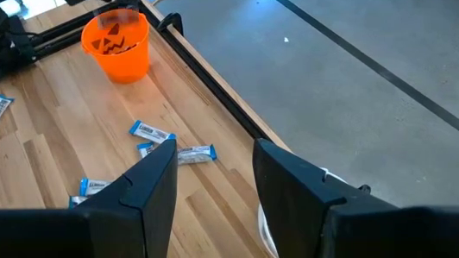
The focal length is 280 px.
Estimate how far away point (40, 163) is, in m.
0.566
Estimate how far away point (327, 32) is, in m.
1.957
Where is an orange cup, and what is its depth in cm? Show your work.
Location: (115, 42)
Edge pixels: (115, 9), (115, 81)
Span in the image = 81 - 9 = 72 px
Actual span ~ 16.7 cm
Distance = focal length * actual span / span in the image = 280 * 16.7 / 72 = 64.9 cm
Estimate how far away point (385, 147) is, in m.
1.464
